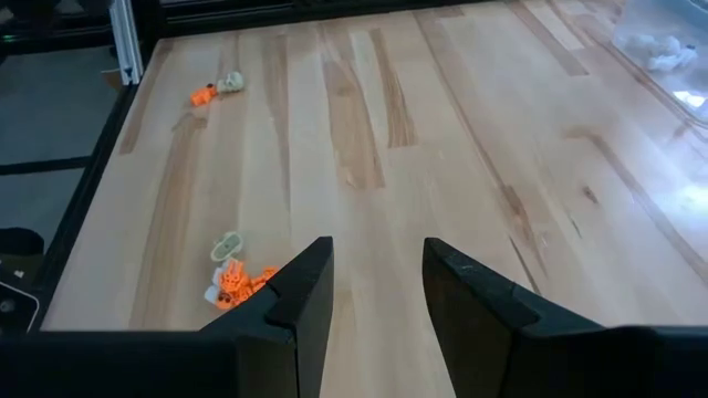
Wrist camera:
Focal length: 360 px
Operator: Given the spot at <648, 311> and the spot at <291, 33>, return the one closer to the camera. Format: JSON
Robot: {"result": "spot at <648, 311>"}
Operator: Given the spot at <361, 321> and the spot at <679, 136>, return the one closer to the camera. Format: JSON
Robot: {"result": "spot at <361, 321>"}
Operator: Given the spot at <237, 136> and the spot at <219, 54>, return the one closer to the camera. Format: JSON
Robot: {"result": "spot at <237, 136>"}
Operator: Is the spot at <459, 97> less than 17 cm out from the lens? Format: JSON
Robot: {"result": false}
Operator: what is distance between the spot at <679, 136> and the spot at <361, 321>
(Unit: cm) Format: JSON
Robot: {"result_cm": 35.6}
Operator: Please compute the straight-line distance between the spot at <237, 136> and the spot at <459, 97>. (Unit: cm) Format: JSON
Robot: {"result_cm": 24.6}
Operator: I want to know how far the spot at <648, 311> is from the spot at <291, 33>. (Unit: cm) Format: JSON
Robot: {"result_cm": 49.9}
